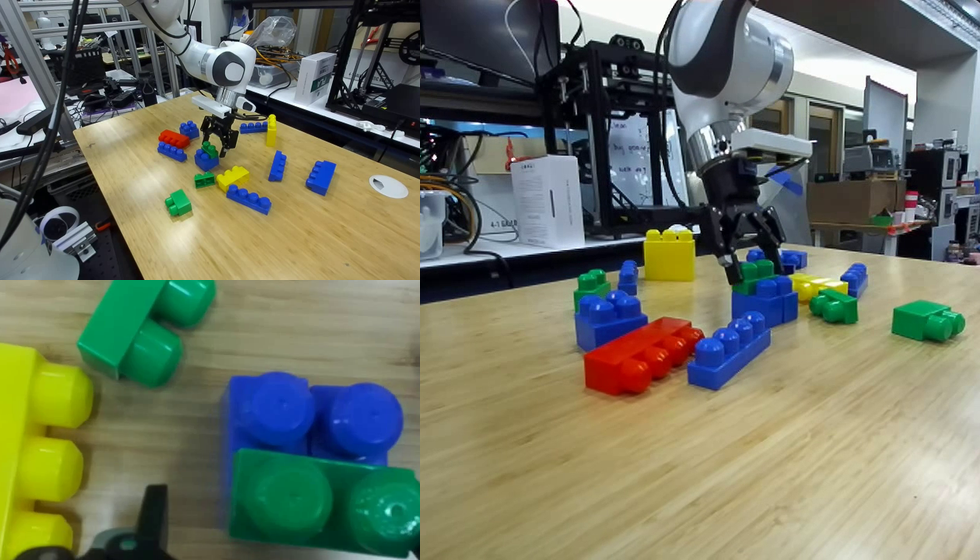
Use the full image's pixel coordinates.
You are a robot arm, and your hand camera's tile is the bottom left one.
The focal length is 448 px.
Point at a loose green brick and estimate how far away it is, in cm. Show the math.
Location: (138, 307)
Edges: (110, 285), (185, 328)
Span in pixels = √((185 − 110)² + (328 − 285)²) = 86 px
Actual span ≈ 3.8 cm
Distance from the camera = focal length × actual span ÷ span in pixels = 448 × 3.8 ÷ 86 = 19.8 cm
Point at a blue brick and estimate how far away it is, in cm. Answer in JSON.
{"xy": [279, 410], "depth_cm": 15.2}
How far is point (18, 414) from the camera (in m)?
0.18
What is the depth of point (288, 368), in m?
0.21
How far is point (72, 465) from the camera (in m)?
0.18
